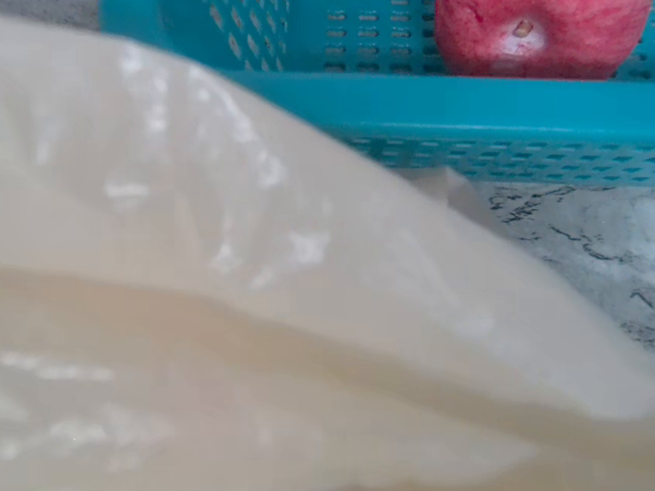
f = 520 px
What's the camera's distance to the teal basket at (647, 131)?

12.3 cm

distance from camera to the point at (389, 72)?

22.7 cm

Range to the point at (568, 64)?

17.3 cm

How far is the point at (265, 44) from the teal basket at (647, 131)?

13.2 cm

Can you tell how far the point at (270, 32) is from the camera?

20.1 cm

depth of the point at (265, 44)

19.4 cm

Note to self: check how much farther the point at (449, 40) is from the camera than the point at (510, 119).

7.1 cm

